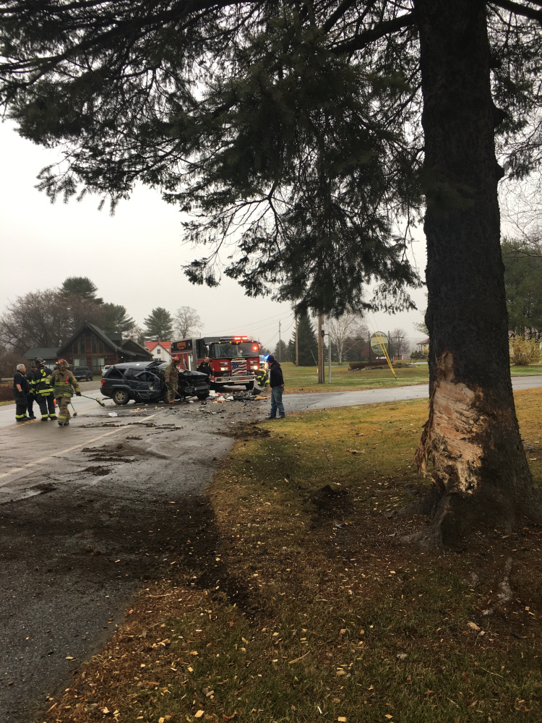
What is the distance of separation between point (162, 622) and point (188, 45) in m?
5.93

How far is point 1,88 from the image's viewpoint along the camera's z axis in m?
5.29

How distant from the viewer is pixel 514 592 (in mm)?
3354

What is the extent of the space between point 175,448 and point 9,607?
21.0ft

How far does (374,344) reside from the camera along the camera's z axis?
57.1 metres

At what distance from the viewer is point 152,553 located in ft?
15.4

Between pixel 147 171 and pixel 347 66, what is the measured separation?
3358mm

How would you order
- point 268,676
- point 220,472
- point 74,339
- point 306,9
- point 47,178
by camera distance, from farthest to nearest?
point 74,339 → point 220,472 → point 47,178 → point 306,9 → point 268,676

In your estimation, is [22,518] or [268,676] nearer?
[268,676]

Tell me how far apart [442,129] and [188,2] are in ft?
10.0

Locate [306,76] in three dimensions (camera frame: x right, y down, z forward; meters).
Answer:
(0.29, -2.32, 4.00)

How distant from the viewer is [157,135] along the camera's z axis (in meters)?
6.10

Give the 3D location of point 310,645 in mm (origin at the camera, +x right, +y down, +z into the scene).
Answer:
(250, 1797, 3119)

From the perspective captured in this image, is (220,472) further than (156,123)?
Yes

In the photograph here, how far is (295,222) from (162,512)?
4046 millimetres

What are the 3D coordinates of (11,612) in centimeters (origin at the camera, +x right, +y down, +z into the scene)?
(-189, 183, 360)

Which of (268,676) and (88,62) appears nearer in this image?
(268,676)

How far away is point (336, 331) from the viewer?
73000 mm

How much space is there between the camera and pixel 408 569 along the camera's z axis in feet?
12.7

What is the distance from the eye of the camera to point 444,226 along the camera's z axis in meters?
4.51

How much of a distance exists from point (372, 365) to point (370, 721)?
49.6 metres

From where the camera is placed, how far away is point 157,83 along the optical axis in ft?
20.5

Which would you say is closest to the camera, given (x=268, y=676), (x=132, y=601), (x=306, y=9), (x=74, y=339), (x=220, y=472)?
(x=268, y=676)
